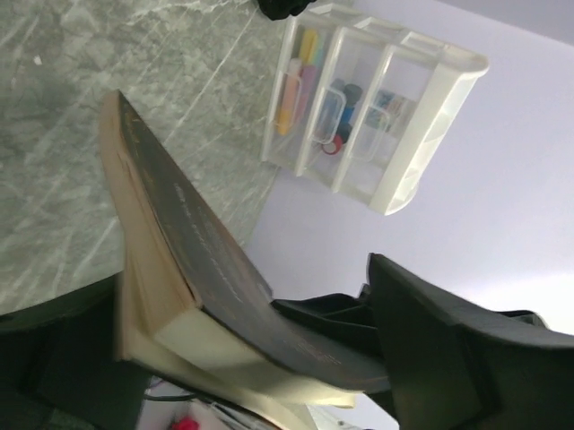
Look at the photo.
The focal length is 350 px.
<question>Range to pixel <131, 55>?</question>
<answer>Somewhere near 244 mm.</answer>
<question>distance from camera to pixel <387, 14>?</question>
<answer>It's roughly 745 mm from the lens.</answer>
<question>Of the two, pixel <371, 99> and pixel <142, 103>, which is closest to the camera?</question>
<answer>Pixel <142, 103>, it seems.</answer>
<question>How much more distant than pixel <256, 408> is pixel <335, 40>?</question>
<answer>Something like 330 mm.</answer>
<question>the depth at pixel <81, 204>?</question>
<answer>About 262 mm from the camera.</answer>
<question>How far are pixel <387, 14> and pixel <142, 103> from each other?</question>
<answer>670 mm</answer>
